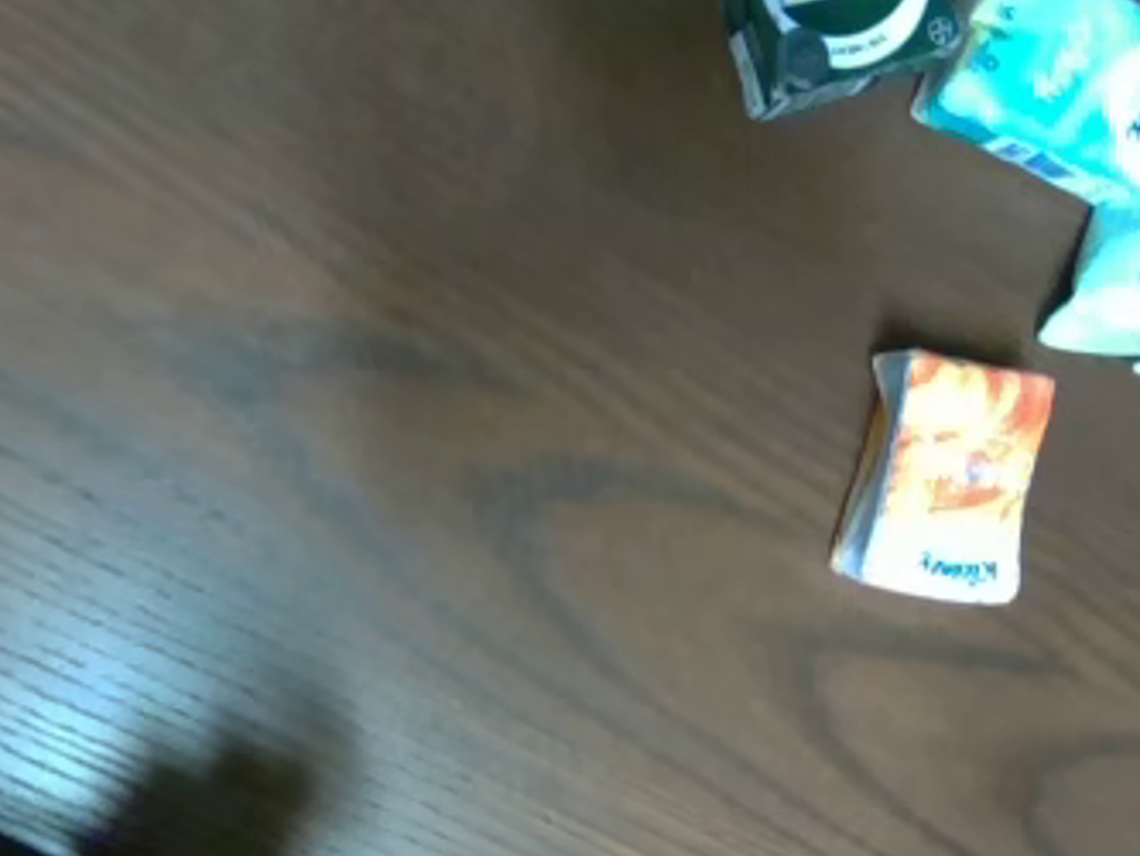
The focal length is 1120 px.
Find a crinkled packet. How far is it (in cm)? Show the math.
Position in the image: (963, 412)
Opposite edges: (920, 593), (966, 365)
Span in the image = sqrt((966 - 920)**2 + (593 - 365)**2) = 233 px
Physical span ~ 7.1 cm
Distance = focal length * physical span / span in the image = 1120 * 7.1 / 233 = 34.1 cm
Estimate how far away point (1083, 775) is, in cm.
39.0
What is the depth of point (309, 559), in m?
0.340
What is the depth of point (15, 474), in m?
0.324
